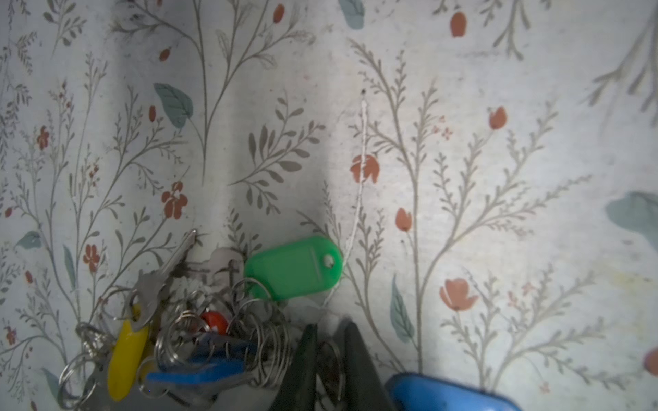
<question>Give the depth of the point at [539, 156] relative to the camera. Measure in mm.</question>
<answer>80 mm</answer>
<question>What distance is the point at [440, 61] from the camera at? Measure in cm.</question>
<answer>8.9 cm</answer>
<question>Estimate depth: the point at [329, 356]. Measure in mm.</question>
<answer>100 mm</answer>
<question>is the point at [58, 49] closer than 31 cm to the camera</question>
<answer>yep</answer>
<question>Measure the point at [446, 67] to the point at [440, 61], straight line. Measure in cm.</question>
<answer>0.3 cm</answer>
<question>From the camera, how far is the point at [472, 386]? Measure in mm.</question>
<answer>85 mm</answer>
